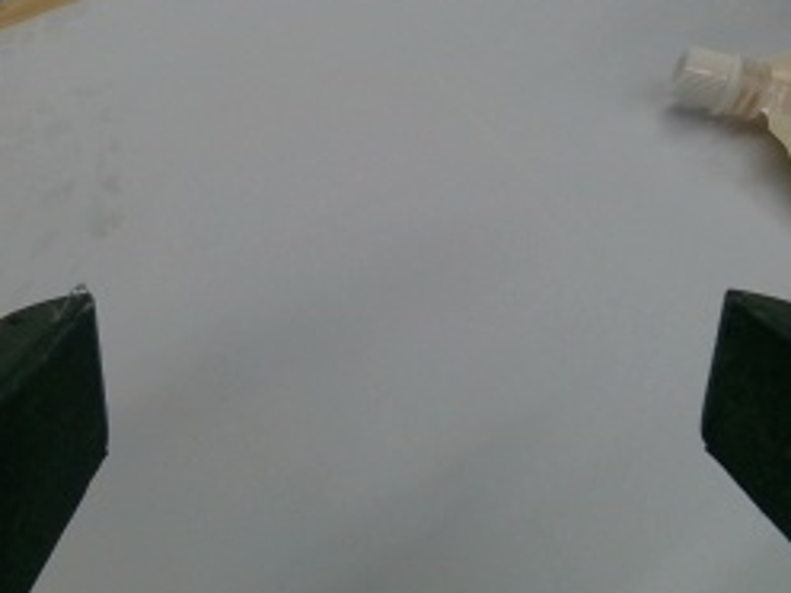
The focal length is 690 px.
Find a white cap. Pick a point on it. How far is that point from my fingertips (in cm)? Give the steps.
Where the fingertips would meet: at (388, 329), depth ≈ 11.4 cm
White cap: at (709, 81), depth ≈ 22.5 cm
Ahead = object depth - fingertip depth = 22.5 - 11.4 = 11.1 cm
Right of the fingertips ≈ 11.5 cm
Down from the fingertips ≈ -7.4 cm
Straight-line distance = √(ahead² + right² + down²) = √(11.1² + 11.5² + (-7.4)²) = 17.6 cm
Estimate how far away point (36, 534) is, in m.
0.076
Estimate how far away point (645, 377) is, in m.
0.177
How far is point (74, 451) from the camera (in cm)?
8.5
